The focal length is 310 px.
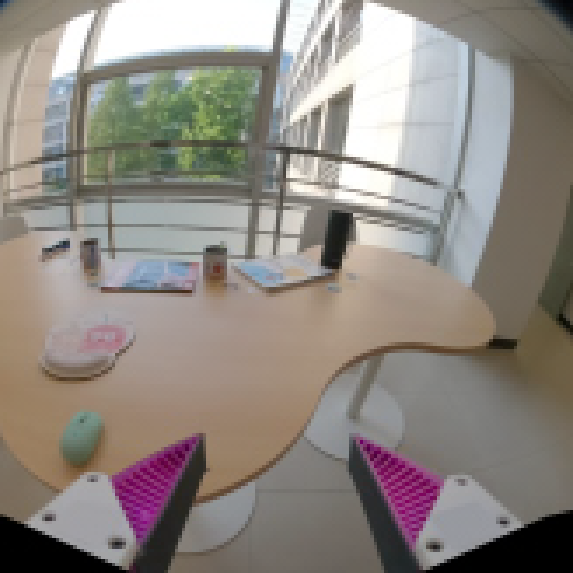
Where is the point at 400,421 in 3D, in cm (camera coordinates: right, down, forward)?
(60.4, 68.4, 141.1)

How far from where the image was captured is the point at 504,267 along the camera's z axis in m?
1.90

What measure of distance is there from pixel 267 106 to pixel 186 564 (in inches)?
98.82

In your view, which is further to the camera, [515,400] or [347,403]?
[515,400]

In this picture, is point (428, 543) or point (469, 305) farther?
point (469, 305)

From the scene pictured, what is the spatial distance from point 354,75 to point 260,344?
2.56 m

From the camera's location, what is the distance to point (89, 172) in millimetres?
1992

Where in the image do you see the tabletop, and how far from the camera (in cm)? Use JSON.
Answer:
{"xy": [235, 358], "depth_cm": 59.8}

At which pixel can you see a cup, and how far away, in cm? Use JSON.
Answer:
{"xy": [218, 263], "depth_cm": 87.2}

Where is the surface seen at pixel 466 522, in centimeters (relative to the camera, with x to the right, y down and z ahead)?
(5.8, 7.0, 5.9)

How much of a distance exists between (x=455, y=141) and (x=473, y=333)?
6.597 feet

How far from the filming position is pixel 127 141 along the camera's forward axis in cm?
189.4

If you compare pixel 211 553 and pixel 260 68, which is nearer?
pixel 211 553

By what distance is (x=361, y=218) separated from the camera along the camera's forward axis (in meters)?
2.38

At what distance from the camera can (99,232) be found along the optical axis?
2183mm

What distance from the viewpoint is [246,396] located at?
1.665ft

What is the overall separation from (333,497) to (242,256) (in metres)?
1.81

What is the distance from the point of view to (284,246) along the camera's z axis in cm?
231.4

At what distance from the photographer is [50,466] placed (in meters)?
0.29
